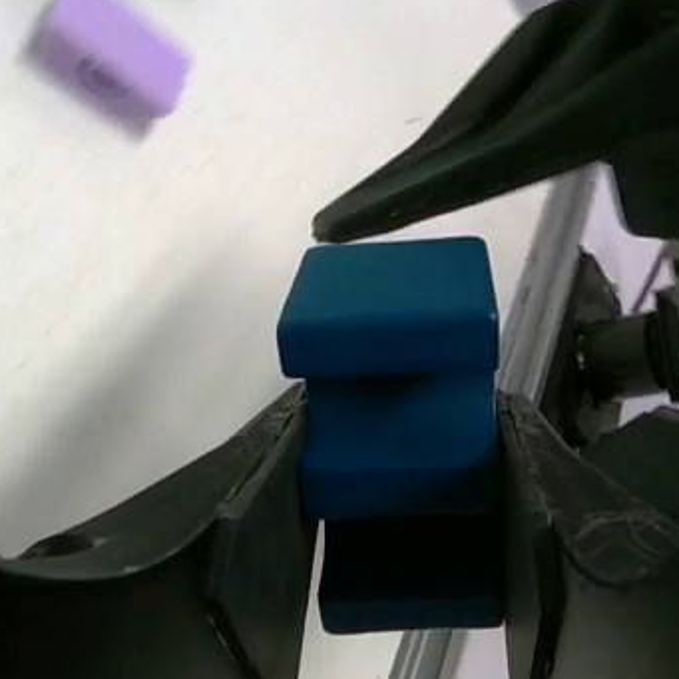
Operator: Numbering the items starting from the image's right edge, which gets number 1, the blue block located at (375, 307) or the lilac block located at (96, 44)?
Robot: the blue block
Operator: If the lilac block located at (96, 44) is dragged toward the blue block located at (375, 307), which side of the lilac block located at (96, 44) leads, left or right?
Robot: right
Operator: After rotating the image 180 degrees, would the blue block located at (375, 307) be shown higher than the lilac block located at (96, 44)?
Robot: yes
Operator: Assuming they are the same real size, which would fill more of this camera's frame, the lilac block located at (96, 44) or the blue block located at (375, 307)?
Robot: the blue block
